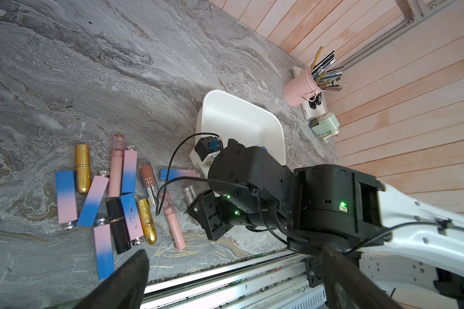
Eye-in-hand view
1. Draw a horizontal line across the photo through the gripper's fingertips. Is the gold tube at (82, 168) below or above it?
above
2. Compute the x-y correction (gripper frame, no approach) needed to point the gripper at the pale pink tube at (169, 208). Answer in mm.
left 120, down 145
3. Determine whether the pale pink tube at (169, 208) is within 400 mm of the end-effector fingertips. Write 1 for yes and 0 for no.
1
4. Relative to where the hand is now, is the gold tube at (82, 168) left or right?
left
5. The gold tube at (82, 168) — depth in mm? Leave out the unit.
274
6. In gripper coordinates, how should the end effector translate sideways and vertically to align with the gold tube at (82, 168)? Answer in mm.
left 233, down 54
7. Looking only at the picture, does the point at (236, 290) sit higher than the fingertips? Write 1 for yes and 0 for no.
0
